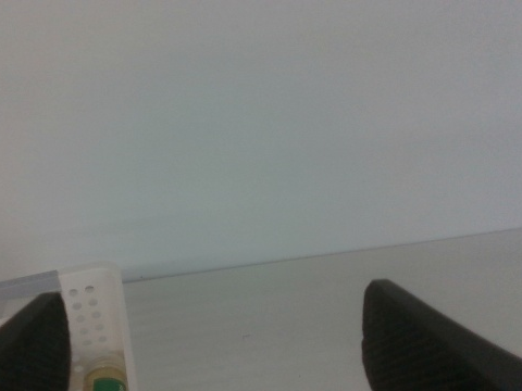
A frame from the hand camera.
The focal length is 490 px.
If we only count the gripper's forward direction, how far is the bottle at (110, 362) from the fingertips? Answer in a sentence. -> The axial distance from the jaws to the bottle at (110, 362) is 295 millimeters.
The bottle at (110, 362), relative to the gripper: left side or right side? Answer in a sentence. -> With respect to the fingers, the bottle at (110, 362) is located on the left.
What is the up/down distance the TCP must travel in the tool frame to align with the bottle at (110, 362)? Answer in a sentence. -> The gripper's vertical error to the bottle at (110, 362), expressed in its own frame, is 255 millimeters down.
